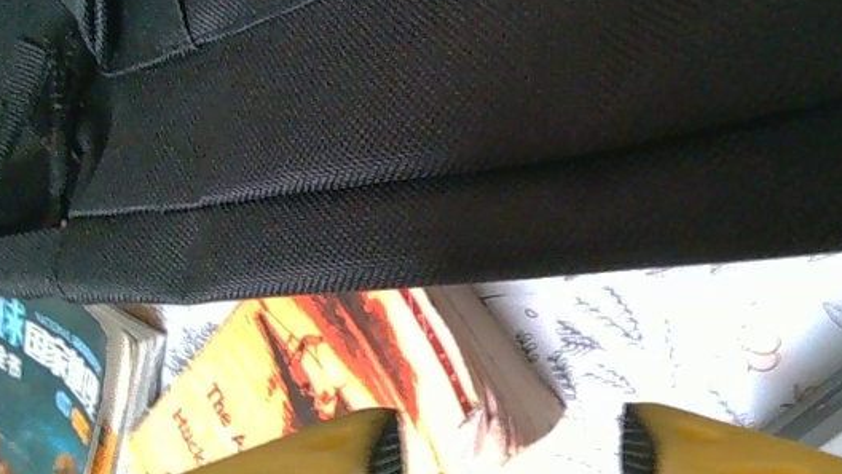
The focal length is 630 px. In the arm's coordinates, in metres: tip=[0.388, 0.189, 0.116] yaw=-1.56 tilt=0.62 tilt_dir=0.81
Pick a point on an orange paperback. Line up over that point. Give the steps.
Orange paperback: at (308, 388)
Going straight down, the gripper lands at: (662, 310)
Gap right in the picture: about -0.116 m
Gap up in the picture: about -0.033 m
Picture right, in the arm's axes = (cos(yaw), sin(yaw)) = (cos(-1.56), sin(-1.56)) = (0.011, -1.000)
Picture up, in the arm's axes = (-sin(yaw), cos(yaw)) = (1.000, 0.011)
Move = gap right * picture right + gap up * picture up = -0.116 * (0.011, -1.000) + (-0.033) * (1.000, 0.011) = (-0.034, 0.116) m
New position = tip + move = (0.388, 0.189) + (-0.034, 0.116) = (0.354, 0.305) m
Distance to move = sqrt((-0.034)^2 + 0.116^2) = 0.121 m
Lined up before the move (within 0.02 m)? 0.121 >= 0.02, so no
